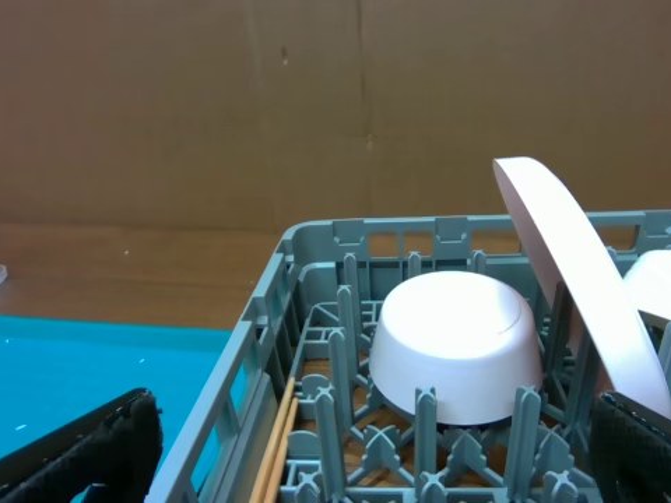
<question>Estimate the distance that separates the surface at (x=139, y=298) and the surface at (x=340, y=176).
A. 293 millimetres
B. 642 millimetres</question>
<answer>A</answer>
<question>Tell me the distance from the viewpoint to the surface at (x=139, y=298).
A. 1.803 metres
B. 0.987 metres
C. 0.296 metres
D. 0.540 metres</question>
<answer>D</answer>
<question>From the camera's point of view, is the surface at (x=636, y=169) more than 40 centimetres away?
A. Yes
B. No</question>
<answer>A</answer>
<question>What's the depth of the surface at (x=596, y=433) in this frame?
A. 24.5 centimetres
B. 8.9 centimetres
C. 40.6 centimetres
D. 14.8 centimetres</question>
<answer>B</answer>
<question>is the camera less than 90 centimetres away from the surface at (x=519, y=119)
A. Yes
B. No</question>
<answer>A</answer>
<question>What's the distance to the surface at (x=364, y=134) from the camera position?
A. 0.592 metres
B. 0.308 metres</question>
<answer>A</answer>
